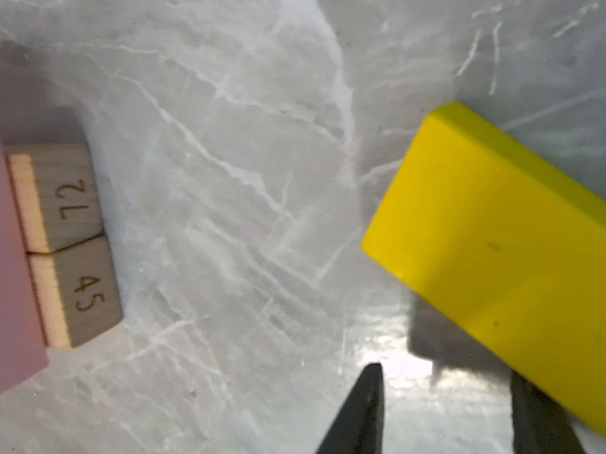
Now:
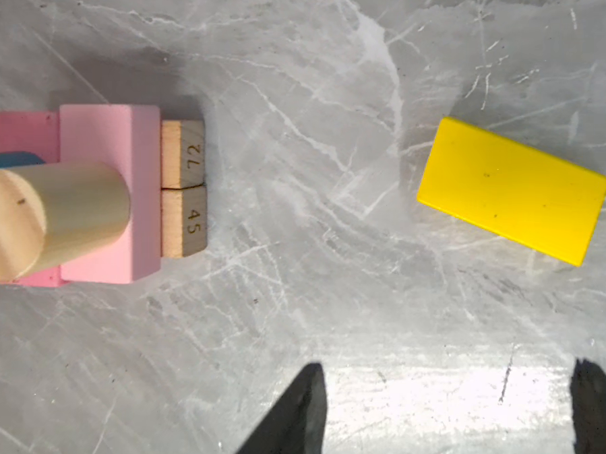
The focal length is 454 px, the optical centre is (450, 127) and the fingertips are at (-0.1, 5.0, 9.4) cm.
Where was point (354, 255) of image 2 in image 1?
[310, 340]
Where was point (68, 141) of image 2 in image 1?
out of view
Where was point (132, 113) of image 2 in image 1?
out of view
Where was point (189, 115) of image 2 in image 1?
[66, 136]
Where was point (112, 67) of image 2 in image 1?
out of view
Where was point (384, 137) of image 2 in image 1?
[330, 155]
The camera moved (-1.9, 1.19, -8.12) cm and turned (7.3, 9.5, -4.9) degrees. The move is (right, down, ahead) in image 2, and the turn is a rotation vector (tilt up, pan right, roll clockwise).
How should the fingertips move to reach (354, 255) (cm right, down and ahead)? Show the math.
Match in image 1: (310, 340)
Lens distortion: small
Corrected for the turn = (310, 340) rotated by (-7.3, -9.5, 4.9) degrees = (184, 417)
Disparity in x = 184 - 354 = -170 px
Pixels from centre = 184 - 450 = -266 px
Depth = (focal length · move right - pixels from centre · move ahead) / disparity = (454 · (-1.9) - (-266) · (-8.12)) / (-170) = (-862.6 - 2159.92) / (-170) = -3022.52 / (-170) = 17.8 cm
Right of the camera ≈ -3.8 cm
Down from the camera ≈ 4.7 cm
Offset = (right, down, depth) - fingertips = (-3.8, 4.7, 17.8) - (-0.1, 5.0, 9.4) = (-3.7, -0.3, 8.4) cm
Between the fingers? no
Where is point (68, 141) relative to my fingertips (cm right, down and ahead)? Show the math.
Match in image 1: out of view, so can't triangulate
Depth ≈ 16.3 cm
Right of the camera = (x - centre x) · depth / focal length = (68 - 450) · 16.3 / 454 = -13.7 cm
Down from the camera = (y - centre y) · depth / focal length = (141 - 127) · 16.3 / 454 = 0.5 cm
Offset = (right, down, depth) - fingertips = (-13.7, 0.5, 16.3) - (-0.1, 5.0, 9.4) = (-13.6, -4.5, 6.9) cm
Between the fingers? no
